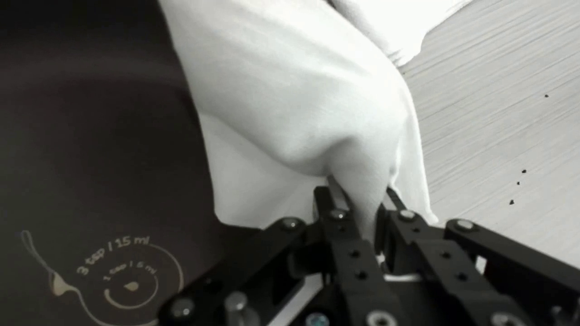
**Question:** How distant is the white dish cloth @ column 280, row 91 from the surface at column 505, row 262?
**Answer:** Around 10.1 cm.

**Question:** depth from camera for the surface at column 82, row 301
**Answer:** Around 19.6 cm.

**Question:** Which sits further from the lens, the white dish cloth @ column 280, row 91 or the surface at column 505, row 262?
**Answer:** The white dish cloth @ column 280, row 91.

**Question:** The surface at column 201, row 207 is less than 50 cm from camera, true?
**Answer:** Yes.

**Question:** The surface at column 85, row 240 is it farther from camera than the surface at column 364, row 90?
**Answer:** Yes.

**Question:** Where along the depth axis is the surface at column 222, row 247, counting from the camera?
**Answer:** Around 21.0 cm.

